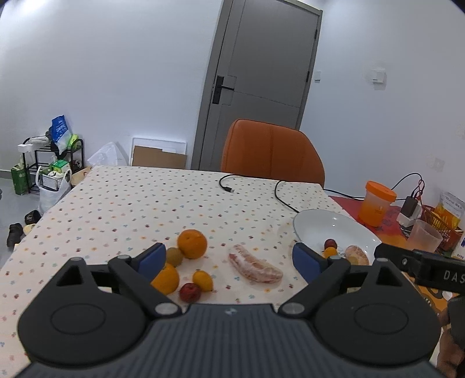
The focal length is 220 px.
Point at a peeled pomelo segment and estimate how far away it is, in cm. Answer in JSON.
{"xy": [254, 267], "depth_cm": 27.1}
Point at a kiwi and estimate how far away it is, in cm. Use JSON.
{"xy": [173, 256], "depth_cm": 26.3}
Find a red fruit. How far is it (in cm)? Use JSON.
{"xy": [189, 292], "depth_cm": 21.7}
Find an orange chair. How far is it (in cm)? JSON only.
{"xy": [272, 154], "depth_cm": 82.4}
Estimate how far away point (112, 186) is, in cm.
42.5
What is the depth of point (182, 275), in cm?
25.9
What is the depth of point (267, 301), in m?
0.242
